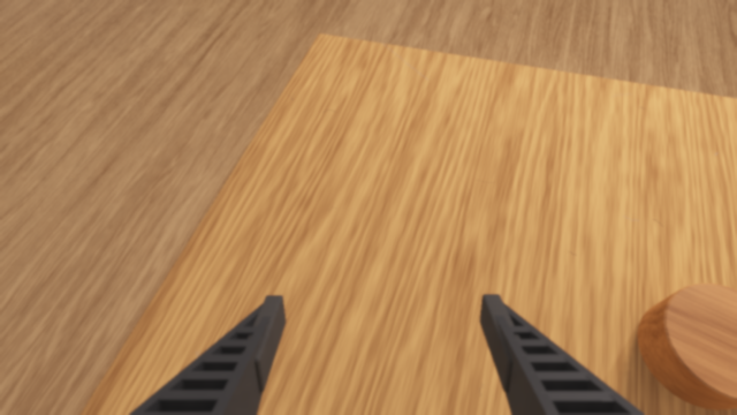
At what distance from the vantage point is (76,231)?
3.780 feet

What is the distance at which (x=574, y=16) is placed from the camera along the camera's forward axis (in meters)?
1.506

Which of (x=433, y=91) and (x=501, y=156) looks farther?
(x=433, y=91)

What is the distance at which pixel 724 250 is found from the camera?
0.213 metres

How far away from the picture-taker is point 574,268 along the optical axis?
21.4 centimetres

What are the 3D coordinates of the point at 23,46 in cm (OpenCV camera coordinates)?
(-139.1, -64.8, 164.6)

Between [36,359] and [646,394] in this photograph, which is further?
[36,359]

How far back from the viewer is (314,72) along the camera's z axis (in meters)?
0.311

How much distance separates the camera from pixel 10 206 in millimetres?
1215

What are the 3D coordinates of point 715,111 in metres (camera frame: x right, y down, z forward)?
(0.224, -0.062, 0.263)

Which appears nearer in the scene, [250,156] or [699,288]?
[699,288]

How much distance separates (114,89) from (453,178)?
1606 millimetres

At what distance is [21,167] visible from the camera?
4.250 feet

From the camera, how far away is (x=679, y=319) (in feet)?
0.568

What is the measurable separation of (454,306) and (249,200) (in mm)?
137

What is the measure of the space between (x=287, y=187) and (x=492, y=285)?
0.438 feet

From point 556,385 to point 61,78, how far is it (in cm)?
192.7

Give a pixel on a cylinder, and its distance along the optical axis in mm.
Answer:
[694, 345], 168 mm
